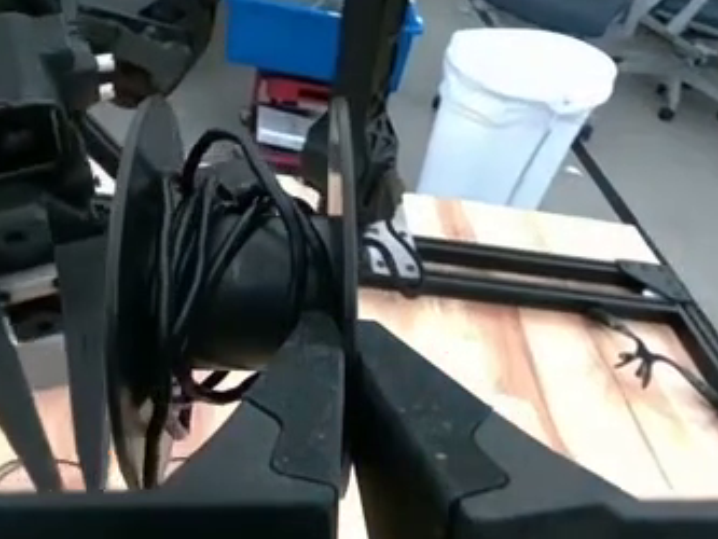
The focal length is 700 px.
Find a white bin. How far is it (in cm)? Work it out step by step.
Position in the image: (527, 83)
Opposite edges: (439, 102), (576, 132)
Size in the image = √((576 - 439)² + (132 - 102)²) = 140 px
Real size ≈ 37.0 cm
Distance from the camera = focal length × real size / size in the image = 700 × 37.0 / 140 = 185.0 cm
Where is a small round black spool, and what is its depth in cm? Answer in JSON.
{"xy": [154, 158], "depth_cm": 12.7}
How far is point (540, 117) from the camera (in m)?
1.734
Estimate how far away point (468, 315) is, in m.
0.685
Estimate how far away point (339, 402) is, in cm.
7.6
